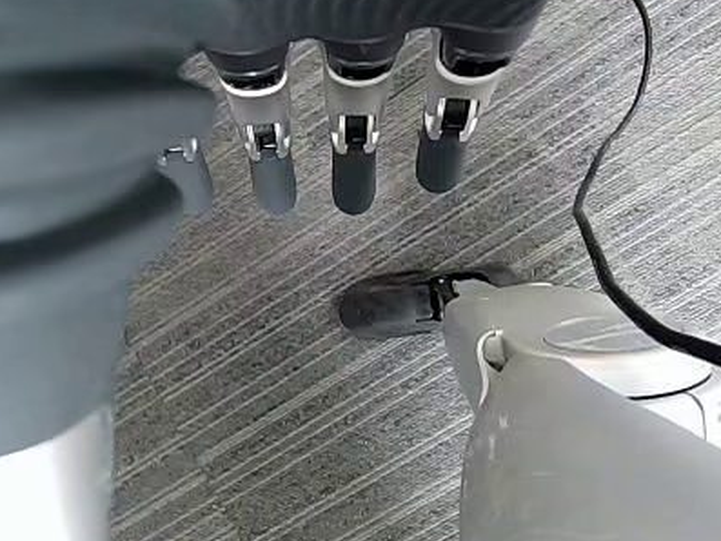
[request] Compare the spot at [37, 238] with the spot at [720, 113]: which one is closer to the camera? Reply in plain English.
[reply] Looks like the spot at [37, 238].
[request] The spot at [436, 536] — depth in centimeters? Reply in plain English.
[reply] Close to 64.0 cm.
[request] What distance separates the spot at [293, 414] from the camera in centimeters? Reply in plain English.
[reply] The depth is 64.5 cm.
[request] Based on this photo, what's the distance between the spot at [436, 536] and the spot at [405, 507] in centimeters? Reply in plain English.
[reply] Close to 4.5 cm.
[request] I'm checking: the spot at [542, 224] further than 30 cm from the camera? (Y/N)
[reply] Y.
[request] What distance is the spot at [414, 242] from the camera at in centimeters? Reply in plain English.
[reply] It's about 62.3 cm away.
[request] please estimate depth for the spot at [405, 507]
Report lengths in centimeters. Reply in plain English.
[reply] Somewhere near 64.1 cm.
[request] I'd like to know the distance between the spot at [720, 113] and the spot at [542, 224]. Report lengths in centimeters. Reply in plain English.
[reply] Straight line: 19.8 cm.
